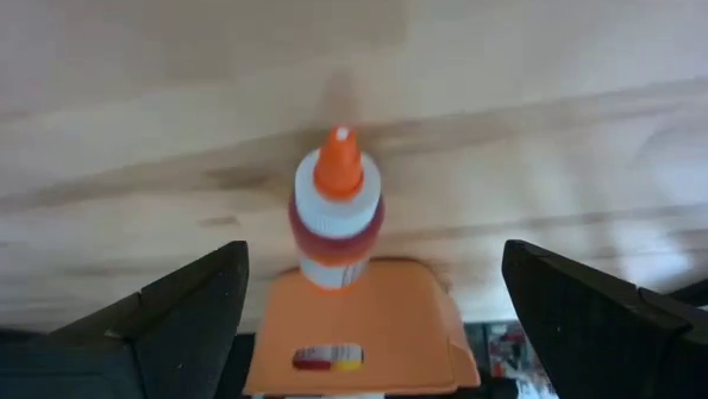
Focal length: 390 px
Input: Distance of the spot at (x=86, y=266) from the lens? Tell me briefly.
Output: Around 27.3 centimetres.
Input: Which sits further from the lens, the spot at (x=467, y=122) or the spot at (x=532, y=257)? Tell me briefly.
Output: The spot at (x=467, y=122).
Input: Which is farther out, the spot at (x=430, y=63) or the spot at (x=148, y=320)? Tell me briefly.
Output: It would be the spot at (x=430, y=63).
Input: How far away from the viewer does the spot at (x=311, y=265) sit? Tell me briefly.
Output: Roughly 15.6 centimetres.
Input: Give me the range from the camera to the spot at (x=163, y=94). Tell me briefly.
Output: The depth is 11.0 centimetres.
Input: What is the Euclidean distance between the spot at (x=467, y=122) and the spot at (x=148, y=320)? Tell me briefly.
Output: Best guess: 10.4 centimetres.
